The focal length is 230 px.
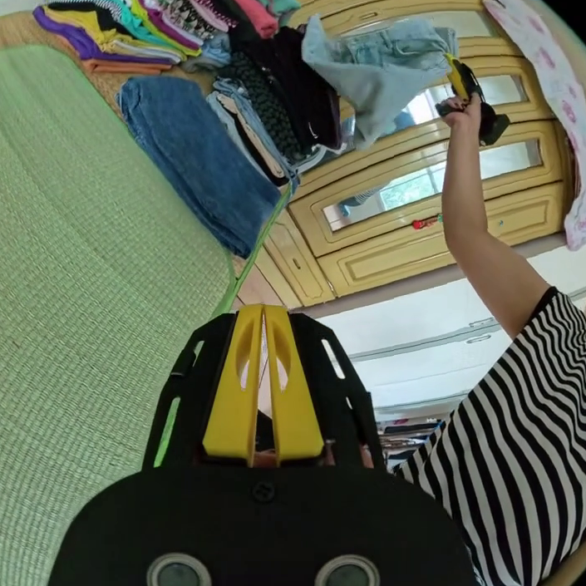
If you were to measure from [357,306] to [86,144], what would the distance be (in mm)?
2386

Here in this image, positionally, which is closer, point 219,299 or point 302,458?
point 302,458

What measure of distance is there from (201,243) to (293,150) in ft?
2.523

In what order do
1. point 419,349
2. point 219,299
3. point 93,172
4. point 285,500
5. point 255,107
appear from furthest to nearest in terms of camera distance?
point 419,349, point 255,107, point 219,299, point 93,172, point 285,500

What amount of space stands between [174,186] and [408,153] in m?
1.710

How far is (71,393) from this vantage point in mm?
244

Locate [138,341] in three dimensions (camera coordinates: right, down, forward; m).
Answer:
(-0.304, 0.090, 0.391)

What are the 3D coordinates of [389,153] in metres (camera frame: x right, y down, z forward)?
(0.743, -1.054, 1.543)

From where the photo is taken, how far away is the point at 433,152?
4.742 ft

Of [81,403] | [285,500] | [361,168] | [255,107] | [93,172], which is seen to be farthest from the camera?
[361,168]

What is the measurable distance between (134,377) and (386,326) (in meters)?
2.515

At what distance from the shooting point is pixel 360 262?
218.5cm

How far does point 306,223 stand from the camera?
202.8 centimetres

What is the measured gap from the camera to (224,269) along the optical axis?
65.7 centimetres

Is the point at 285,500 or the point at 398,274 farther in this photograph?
the point at 398,274

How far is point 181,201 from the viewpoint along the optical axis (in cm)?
57.9

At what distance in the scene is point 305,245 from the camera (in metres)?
2.160

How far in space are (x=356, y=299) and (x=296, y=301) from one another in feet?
2.177

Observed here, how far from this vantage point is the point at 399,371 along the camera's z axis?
2970 millimetres

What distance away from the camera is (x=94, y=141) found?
371 mm

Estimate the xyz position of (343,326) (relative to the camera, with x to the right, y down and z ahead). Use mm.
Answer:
(571, 361, 2583)

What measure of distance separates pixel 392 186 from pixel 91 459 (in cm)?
223.4

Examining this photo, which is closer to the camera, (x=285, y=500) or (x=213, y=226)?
(x=285, y=500)
